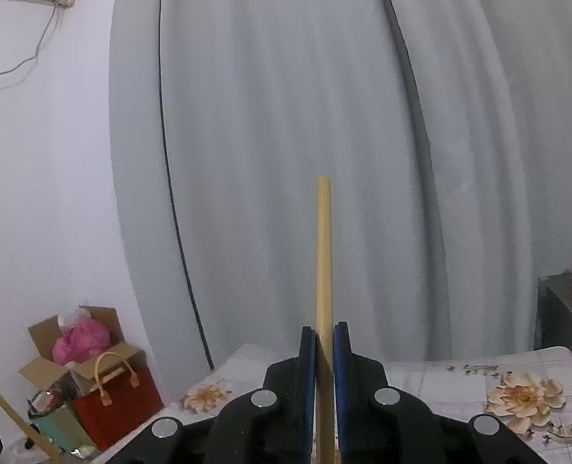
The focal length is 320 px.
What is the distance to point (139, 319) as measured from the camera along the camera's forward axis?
1093 mm

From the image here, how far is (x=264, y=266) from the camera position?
116.9 centimetres

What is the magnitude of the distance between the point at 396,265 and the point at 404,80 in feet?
1.869

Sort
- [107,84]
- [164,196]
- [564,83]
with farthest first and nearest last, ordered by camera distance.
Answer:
[164,196]
[107,84]
[564,83]

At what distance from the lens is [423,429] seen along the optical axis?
0.059 metres

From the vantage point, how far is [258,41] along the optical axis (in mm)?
1033

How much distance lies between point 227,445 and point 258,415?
1.2cm

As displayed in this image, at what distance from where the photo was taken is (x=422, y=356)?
0.929 metres

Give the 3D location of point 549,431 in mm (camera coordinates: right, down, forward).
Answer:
(283, 215, 208)

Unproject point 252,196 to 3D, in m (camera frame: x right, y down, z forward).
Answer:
(-0.121, -0.128, 1.147)

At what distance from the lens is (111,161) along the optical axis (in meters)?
1.028

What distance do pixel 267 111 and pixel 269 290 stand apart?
0.643 meters

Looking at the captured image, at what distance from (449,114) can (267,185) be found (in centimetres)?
63.9

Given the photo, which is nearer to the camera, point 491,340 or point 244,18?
point 491,340

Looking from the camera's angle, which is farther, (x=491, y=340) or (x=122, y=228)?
(x=122, y=228)

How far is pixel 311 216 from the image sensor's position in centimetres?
105.1

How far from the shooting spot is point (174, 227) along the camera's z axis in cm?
128.7

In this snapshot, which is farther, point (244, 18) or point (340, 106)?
point (244, 18)

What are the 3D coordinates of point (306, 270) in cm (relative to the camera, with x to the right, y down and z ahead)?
(7.0, 13.0, 109.3)

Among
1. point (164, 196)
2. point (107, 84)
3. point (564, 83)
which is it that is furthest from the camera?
point (164, 196)

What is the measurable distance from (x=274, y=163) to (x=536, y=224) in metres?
0.878

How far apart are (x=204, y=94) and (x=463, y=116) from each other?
92.9cm

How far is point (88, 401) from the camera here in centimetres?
85.0
